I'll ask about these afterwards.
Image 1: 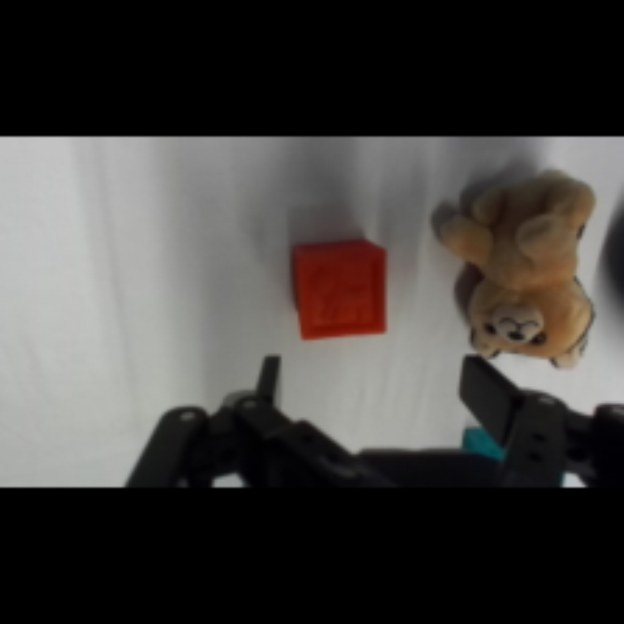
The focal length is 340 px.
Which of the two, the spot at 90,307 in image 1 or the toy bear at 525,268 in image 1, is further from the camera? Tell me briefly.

The spot at 90,307 in image 1, by depth.

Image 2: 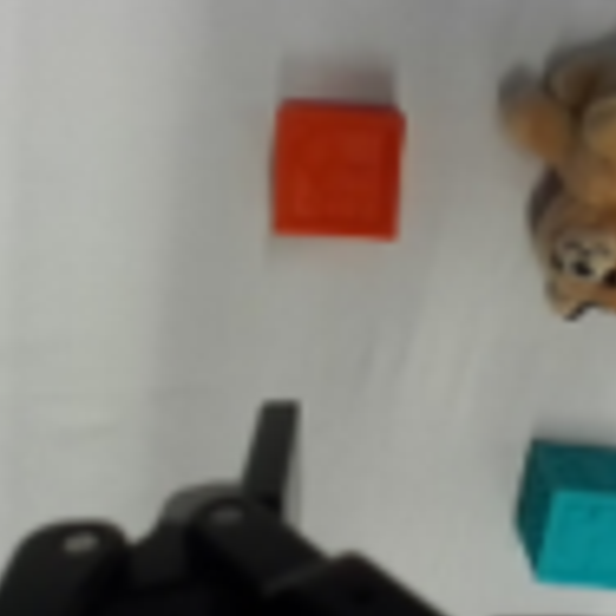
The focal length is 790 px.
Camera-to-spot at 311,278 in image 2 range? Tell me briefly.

Roughly 41.1 centimetres from the viewpoint.

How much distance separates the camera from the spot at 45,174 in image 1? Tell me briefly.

About 21.9 centimetres from the camera.

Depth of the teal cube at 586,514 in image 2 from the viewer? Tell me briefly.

It's about 38.9 centimetres away.

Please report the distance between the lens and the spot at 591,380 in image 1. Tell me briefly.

29.9 centimetres, roughly.

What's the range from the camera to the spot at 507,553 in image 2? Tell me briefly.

Close to 45.6 centimetres.

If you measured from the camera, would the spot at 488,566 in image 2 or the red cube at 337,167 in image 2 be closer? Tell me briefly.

The red cube at 337,167 in image 2 sits closer.

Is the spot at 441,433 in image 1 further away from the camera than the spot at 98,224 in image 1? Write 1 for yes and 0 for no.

1

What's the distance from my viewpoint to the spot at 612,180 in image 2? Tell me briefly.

Estimated at 33.6 centimetres.

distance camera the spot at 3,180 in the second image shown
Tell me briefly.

It's 40.3 centimetres away.

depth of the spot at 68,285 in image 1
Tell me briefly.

Estimated at 24.2 centimetres.

